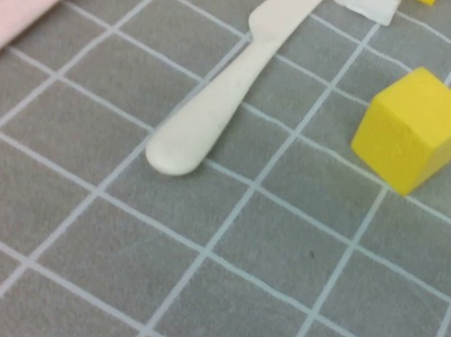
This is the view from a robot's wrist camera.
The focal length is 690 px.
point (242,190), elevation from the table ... 0 mm
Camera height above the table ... 233 mm
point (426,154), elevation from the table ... 30 mm
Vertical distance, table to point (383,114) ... 31 mm
